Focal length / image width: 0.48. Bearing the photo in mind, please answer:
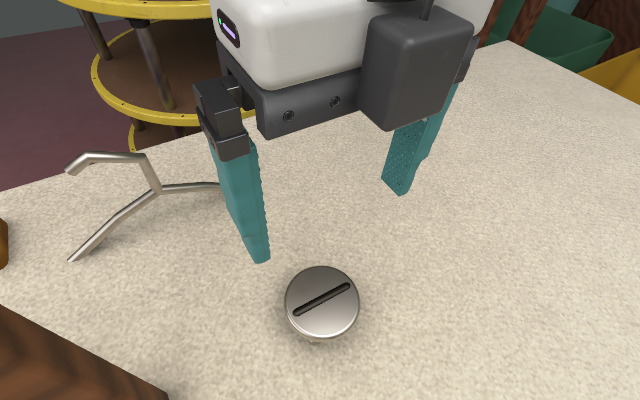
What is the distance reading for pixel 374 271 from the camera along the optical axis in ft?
1.237

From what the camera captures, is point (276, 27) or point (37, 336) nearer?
point (276, 27)

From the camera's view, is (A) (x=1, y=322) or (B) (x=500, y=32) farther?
(B) (x=500, y=32)

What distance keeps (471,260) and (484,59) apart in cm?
56.4

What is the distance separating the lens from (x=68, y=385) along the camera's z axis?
0.155 meters

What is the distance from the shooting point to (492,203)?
1.494 ft

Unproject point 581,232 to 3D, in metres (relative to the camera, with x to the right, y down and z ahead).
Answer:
(0.354, 0.044, 0.430)

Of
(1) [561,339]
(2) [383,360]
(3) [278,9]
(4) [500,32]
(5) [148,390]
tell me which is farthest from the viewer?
(4) [500,32]

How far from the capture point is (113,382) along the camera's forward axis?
0.194 m

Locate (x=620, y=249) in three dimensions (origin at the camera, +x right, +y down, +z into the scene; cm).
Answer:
(39.4, 6.5, 41.6)

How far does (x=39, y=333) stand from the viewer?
144 millimetres

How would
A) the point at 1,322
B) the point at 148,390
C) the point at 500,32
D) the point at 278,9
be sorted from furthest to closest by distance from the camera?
the point at 500,32, the point at 148,390, the point at 1,322, the point at 278,9

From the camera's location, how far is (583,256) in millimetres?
406

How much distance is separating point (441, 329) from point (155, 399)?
274mm

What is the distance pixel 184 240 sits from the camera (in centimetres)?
39.0

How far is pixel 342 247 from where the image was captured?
1.299 ft

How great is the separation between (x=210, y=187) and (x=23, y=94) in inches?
86.63

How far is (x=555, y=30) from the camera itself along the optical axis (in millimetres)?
1481

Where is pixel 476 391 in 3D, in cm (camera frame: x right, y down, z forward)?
(14.9, 18.2, 30.2)

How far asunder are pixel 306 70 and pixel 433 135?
0.130m

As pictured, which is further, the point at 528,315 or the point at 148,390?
the point at 528,315

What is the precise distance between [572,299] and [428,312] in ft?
0.572

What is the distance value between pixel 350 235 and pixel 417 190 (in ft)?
0.432
